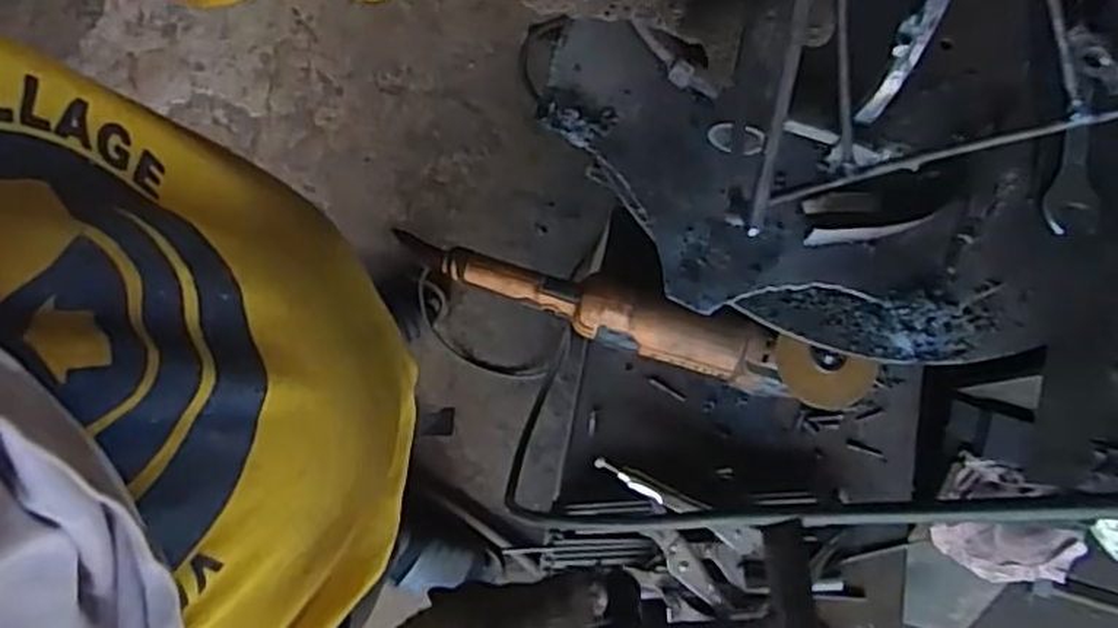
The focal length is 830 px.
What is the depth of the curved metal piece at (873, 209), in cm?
48.0
